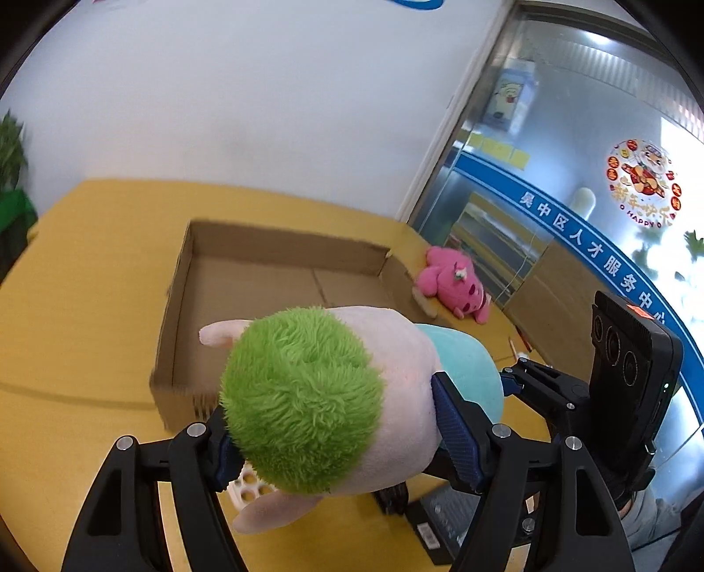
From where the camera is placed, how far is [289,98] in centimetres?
68.8

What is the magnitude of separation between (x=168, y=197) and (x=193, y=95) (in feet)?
1.169

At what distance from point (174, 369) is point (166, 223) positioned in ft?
1.351

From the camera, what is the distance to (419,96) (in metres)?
0.807

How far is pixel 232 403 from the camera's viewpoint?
84 mm

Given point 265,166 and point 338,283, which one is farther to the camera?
point 265,166

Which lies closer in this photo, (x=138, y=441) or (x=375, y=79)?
(x=138, y=441)

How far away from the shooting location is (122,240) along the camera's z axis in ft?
1.323

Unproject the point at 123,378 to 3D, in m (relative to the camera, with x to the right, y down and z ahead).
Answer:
(-0.273, 0.091, 0.234)

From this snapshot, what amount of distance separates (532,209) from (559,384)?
0.864 metres

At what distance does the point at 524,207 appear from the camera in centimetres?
78.5

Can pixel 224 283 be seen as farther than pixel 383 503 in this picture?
Yes

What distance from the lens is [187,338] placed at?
31.8 cm

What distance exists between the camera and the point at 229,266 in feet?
1.543

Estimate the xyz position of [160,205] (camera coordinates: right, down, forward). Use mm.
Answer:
(-498, -261, 556)

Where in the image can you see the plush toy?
(334,396)

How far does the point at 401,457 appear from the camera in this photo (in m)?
0.092

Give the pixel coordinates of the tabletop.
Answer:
[79,307]

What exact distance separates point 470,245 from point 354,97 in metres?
0.740
